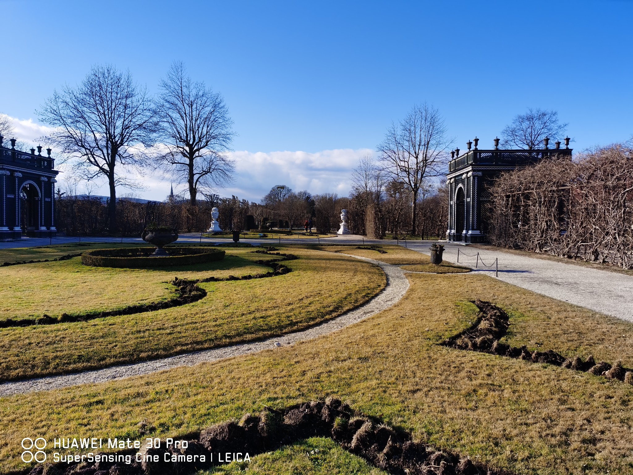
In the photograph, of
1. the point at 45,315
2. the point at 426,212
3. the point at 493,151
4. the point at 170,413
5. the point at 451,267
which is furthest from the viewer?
the point at 426,212

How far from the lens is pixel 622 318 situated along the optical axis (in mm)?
6848

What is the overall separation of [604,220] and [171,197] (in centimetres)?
4511

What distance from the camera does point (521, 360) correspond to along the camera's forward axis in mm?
4891

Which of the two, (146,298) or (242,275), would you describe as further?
(242,275)

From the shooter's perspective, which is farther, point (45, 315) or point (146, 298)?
point (146, 298)

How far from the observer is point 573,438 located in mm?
3062

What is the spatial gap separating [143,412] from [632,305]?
967 centimetres

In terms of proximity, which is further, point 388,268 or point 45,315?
point 388,268

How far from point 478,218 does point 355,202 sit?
14.0m

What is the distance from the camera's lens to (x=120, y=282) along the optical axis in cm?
1014

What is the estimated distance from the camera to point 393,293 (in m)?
9.38

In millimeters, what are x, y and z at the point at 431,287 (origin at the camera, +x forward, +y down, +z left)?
(9922, 1368, -3164)

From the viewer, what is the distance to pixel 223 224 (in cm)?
4272

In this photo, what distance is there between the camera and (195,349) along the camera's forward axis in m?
5.36

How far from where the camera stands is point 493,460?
110 inches

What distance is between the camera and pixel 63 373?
452cm

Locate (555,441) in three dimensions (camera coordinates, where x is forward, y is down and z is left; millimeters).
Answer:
(3018, 1699, -1990)

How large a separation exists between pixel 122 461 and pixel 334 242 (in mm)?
25066

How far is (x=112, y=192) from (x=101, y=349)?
32.9 meters

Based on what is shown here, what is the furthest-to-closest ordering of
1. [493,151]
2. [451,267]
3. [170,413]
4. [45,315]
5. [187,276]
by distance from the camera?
[493,151] → [451,267] → [187,276] → [45,315] → [170,413]

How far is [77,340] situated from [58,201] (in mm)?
37800

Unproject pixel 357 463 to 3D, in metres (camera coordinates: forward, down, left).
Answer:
(2.82, 1.76, -0.32)
